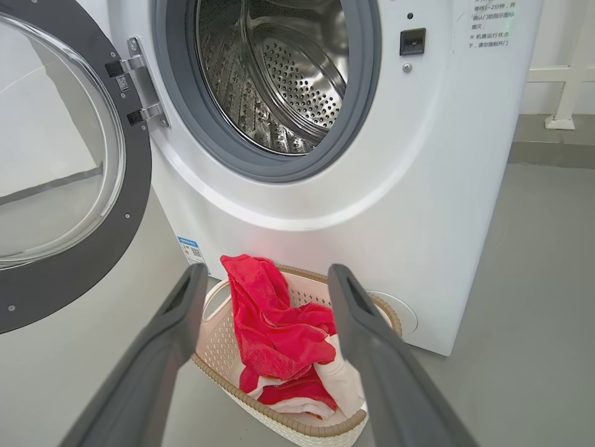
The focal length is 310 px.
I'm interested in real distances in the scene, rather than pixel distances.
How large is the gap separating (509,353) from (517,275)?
0.180 m

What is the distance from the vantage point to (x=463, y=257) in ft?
1.221

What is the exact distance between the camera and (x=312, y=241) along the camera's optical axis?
475 millimetres

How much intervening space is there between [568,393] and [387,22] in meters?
0.527

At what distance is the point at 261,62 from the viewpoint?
0.645 metres

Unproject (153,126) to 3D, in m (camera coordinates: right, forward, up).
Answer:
(-0.246, 0.494, 0.167)

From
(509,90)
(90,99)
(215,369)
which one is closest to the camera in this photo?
(509,90)

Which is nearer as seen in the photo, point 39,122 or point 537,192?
point 39,122

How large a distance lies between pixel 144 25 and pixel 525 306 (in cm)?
75.7

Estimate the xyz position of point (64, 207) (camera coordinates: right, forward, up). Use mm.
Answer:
(-328, 390, 23)

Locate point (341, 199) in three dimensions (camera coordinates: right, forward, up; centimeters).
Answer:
(5.8, 42.1, 3.2)

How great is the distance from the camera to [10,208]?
344mm

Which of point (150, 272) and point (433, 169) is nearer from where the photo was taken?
point (433, 169)

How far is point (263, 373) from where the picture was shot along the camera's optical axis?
1.335 feet

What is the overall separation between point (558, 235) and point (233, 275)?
0.678 m

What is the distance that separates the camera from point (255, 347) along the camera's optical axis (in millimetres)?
431

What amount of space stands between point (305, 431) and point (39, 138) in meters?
0.481

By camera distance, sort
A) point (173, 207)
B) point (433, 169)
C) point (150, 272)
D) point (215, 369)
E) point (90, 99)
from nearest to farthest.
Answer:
point (433, 169), point (90, 99), point (215, 369), point (173, 207), point (150, 272)

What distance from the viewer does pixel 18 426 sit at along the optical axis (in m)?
0.468

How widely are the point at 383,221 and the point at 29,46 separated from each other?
48.8cm

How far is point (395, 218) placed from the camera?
15.08 inches

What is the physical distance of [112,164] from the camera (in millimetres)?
429

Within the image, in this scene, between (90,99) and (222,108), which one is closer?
(90,99)
